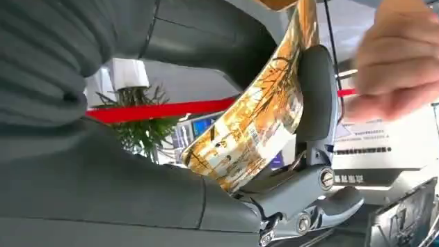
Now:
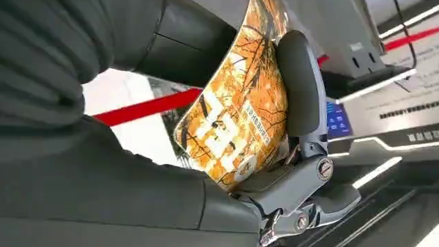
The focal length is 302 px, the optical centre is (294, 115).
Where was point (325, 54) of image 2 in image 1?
hidden
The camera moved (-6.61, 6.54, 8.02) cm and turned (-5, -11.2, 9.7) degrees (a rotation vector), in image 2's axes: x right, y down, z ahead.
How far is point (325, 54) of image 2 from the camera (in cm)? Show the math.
Same point in image 1: hidden, so can't triangulate
Depth by eye ≈ 130.6 cm
